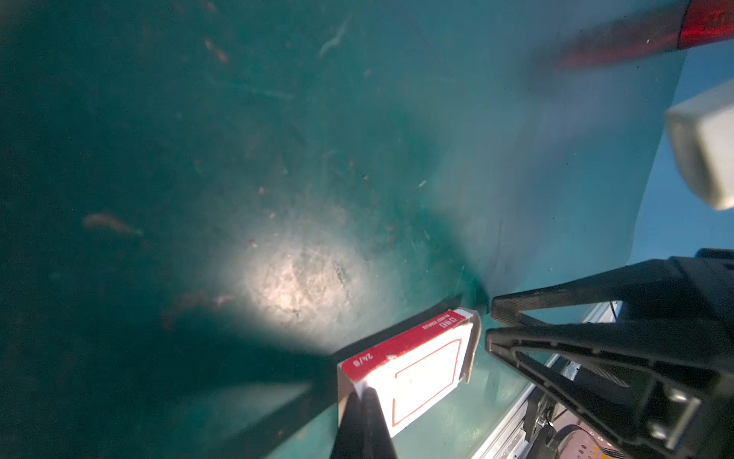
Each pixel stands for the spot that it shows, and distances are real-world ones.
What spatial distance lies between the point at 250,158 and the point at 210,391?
0.06 metres

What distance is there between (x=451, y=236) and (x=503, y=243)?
5.4cm

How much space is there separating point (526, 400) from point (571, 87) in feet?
0.92

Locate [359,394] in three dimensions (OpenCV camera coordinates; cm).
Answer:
(-0.1, 4.8, 8.7)

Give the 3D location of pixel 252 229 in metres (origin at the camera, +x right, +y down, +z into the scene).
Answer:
(-0.029, -0.003, 0.066)

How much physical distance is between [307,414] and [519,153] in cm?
15.1

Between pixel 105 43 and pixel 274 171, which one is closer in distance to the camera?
pixel 105 43

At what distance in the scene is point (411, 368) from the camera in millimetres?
107

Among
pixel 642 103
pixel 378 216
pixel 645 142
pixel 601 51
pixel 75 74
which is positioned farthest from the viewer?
pixel 645 142

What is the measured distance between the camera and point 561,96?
0.486 feet

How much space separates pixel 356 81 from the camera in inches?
2.87

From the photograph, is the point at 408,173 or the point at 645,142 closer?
the point at 408,173

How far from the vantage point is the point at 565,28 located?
0.435 ft

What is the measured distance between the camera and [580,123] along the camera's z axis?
0.17 m

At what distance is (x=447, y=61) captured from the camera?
0.09 metres

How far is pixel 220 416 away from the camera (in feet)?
0.24

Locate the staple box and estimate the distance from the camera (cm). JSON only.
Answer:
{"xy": [417, 373], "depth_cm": 11.1}

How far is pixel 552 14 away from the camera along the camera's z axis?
0.403 ft
